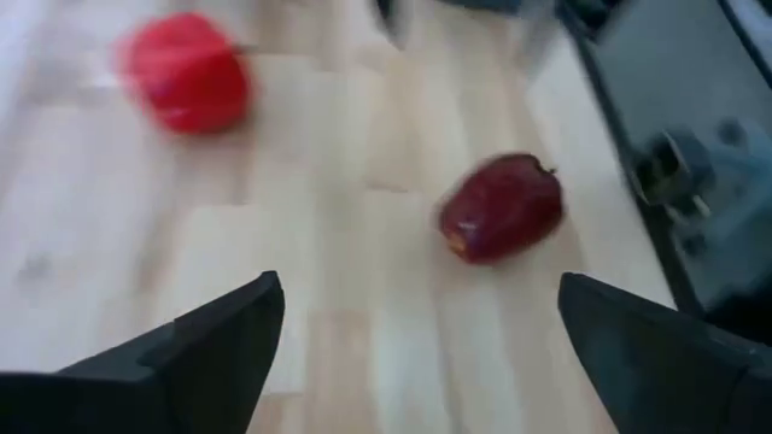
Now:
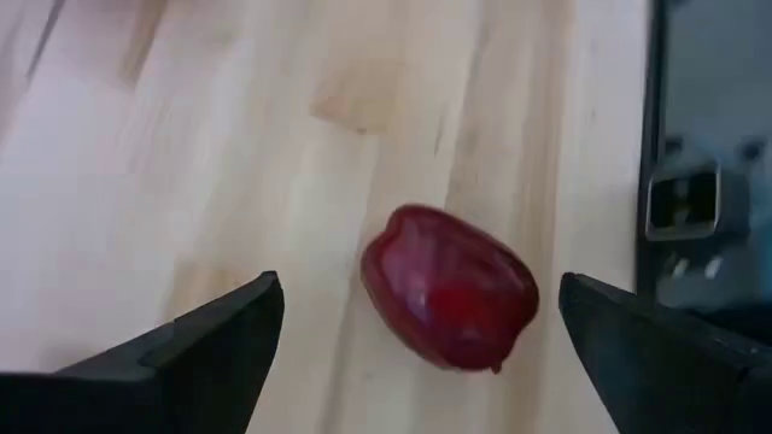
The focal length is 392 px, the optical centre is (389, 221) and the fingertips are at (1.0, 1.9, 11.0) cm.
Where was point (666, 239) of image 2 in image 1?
[660, 202]
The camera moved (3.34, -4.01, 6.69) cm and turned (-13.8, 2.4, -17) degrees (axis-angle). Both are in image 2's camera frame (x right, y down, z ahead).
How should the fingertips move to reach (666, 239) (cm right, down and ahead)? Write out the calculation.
Match in image 1: (660, 202)
Lens distortion: small
Without the rotation = (660, 202) rotated by (13.8, -2.4, 17) degrees = (648, 186)
Parallax in y = 186 - 239 = -53 px
Pixels from centre = 186 - 221 = -35 px
Depth = (focal length * move down - pixels from centre * move ahead) / parallax = (392 * (-4.01) - (-35) * 6.69) / (-53) = (-1571.92 - (-234.15)) / (-53) = -1337.77 / (-53) = 25.2 cm
Right of the camera: about 18.0 cm
Down from the camera: about 1.2 cm
Offset = (right, down, depth) - fingertips = (18.0, 1.2, 25.2) - (1.0, 1.9, 11.0) = (17.0, -0.7, 14.2) cm
Is that point where the fingertips would close? no
